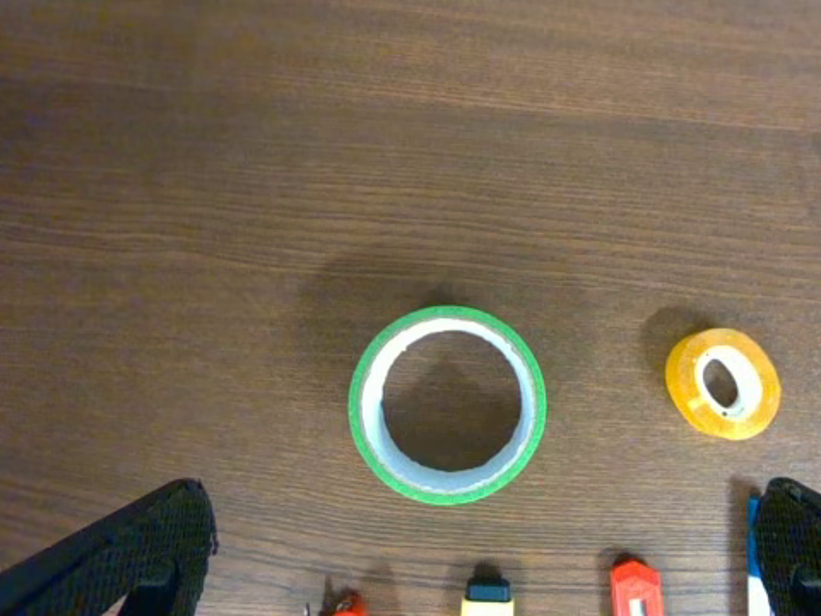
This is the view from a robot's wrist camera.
the yellow tape roll at (734, 421) width (real) (mm): 54
the green tape roll at (433, 486) physical width (mm): 89
